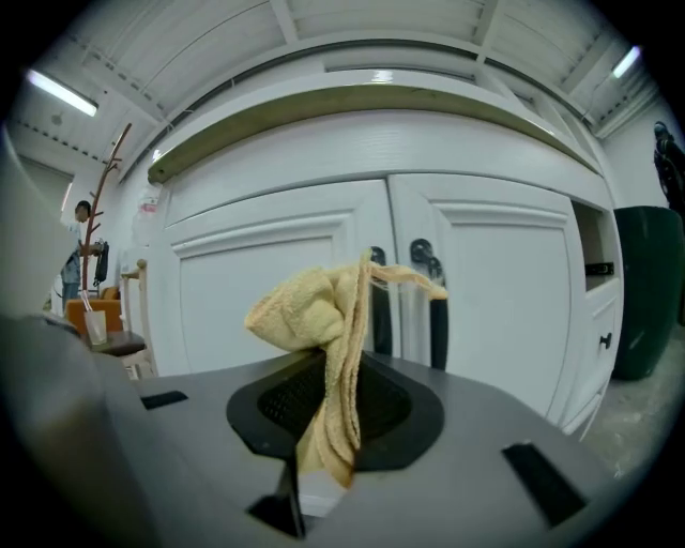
Prompt: Camera distance of the cloth located at x=341, y=369?
Response: About 9.5 centimetres

Prompt: So is the spot at pixel x=338, y=207 further from the camera than 30 centimetres, would you say? (yes/no)
Response: No

Prompt: Please compute the straight-line distance between the spot at pixel x=338, y=207 and the cloth located at x=341, y=369.
Response: About 12.5 centimetres

Prompt: Judge whether the spot at pixel x=264, y=156 lies more than 6.2 centimetres away from the camera. (yes/no)
Response: Yes

Prompt: Which is the far one, the spot at pixel x=218, y=314 or the spot at pixel x=452, y=297?
Response: The spot at pixel x=218, y=314

